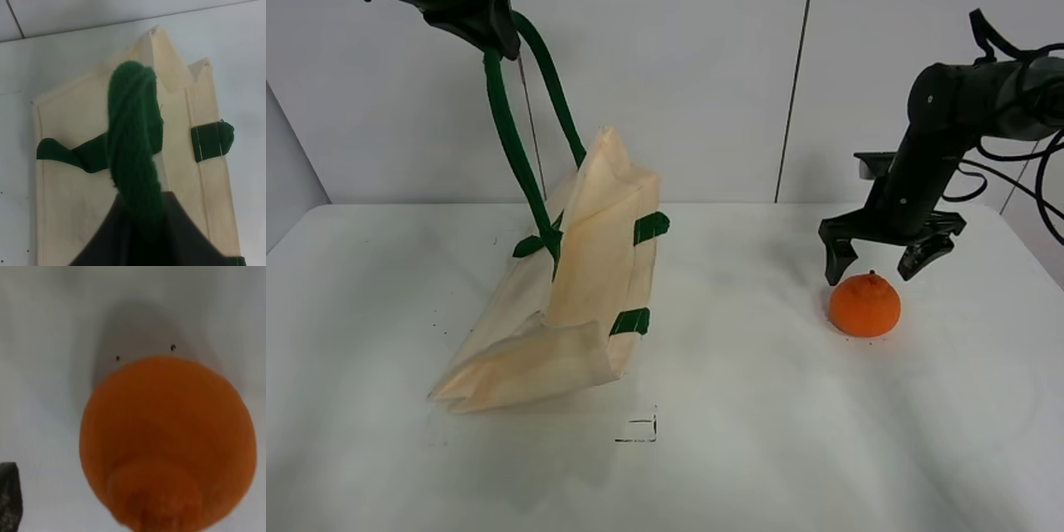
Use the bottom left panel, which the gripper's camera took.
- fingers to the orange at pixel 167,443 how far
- 19 mm
